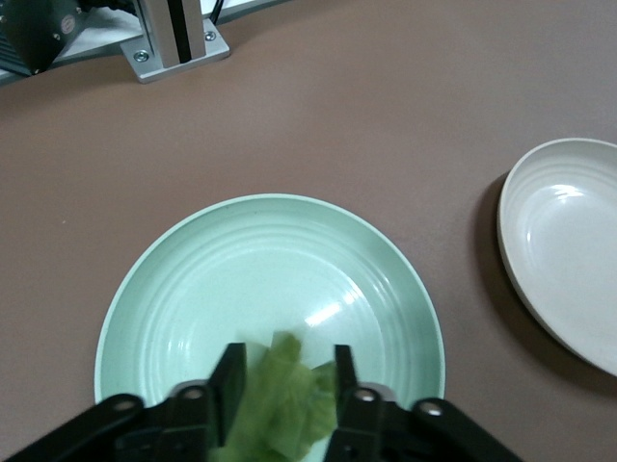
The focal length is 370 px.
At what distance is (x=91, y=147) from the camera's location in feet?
0.879

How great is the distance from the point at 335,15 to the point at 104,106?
229mm

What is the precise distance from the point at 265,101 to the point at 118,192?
0.136m

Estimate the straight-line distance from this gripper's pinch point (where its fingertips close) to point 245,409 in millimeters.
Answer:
23

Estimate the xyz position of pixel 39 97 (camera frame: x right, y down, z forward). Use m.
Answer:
(-0.205, -0.103, 0.278)

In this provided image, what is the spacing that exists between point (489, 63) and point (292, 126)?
0.724ft

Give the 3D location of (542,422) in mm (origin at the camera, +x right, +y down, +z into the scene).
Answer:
(152, 123, 244)

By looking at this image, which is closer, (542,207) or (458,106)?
(542,207)

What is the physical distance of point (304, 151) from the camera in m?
0.296

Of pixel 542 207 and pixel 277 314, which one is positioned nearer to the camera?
pixel 277 314

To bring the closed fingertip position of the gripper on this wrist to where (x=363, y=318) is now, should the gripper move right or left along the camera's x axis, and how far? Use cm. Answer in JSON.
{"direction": "right", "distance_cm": 4.4}

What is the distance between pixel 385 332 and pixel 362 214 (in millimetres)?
90

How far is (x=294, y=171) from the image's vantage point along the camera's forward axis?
0.942 ft

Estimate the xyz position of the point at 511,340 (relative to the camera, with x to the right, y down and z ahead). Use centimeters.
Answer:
(14.1, 7.4, 26.2)

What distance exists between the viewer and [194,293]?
22.9cm

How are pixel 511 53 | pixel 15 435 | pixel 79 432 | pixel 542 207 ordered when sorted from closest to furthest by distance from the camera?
pixel 79 432 → pixel 15 435 → pixel 542 207 → pixel 511 53

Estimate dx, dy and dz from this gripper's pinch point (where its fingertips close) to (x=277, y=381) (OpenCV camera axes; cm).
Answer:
(-0.6, 0.7, 1.1)

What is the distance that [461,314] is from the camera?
263 mm

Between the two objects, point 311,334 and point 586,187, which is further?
point 586,187

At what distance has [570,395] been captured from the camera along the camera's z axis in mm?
254

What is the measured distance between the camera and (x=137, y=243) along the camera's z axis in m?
0.246

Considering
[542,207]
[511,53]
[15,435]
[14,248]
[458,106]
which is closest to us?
[15,435]

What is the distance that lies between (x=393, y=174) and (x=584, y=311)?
176 millimetres

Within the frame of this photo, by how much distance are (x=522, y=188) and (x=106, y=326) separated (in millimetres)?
315

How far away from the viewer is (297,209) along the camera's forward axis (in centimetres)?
25.2

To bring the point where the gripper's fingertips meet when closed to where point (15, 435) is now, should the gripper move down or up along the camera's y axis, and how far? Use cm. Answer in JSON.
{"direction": "down", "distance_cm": 4.5}

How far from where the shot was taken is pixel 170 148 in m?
0.277
